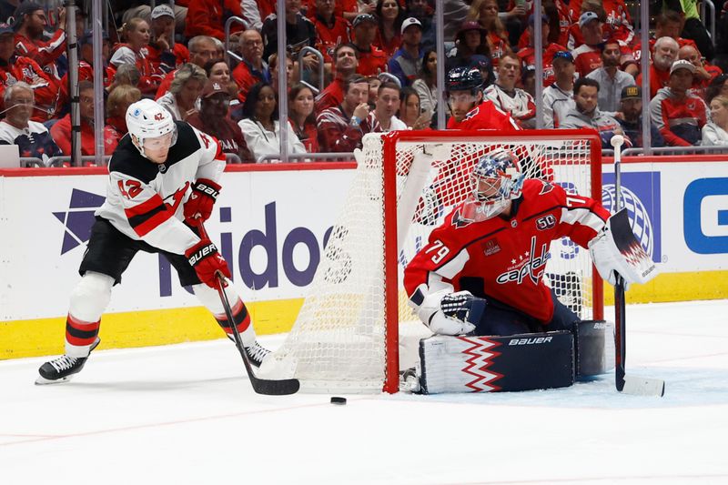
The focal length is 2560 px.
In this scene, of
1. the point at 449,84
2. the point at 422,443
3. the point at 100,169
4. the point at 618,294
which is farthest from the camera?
the point at 449,84

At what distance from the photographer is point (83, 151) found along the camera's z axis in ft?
42.5

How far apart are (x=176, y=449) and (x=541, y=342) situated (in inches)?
87.3

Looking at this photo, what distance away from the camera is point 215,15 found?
1497cm

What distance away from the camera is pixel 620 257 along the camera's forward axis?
9320 millimetres

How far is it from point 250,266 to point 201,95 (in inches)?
37.6

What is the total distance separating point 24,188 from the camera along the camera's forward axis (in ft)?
40.3

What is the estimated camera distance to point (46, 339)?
12.4 meters

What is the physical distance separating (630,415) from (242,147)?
586 centimetres

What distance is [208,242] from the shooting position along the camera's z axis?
10203 mm

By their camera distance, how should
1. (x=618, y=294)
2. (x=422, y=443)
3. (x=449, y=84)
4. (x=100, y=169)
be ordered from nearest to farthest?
(x=422, y=443) → (x=618, y=294) → (x=100, y=169) → (x=449, y=84)

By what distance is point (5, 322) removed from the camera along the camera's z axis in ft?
40.0

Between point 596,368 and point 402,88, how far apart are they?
17.6 ft

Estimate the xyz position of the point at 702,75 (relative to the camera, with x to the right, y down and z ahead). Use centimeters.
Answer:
(239, -118, 1803)

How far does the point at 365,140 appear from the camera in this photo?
32.9 feet

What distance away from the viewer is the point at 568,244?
503 inches

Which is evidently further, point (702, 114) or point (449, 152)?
point (702, 114)

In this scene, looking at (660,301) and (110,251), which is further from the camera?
(660,301)

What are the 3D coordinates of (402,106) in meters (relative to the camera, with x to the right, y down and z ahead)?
(0.23, -0.82, 15.36)

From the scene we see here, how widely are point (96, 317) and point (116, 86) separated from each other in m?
2.46

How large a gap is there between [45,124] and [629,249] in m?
4.39

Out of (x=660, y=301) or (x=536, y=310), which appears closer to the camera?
(x=536, y=310)

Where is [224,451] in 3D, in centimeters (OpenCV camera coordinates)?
(-42, 62, 761)
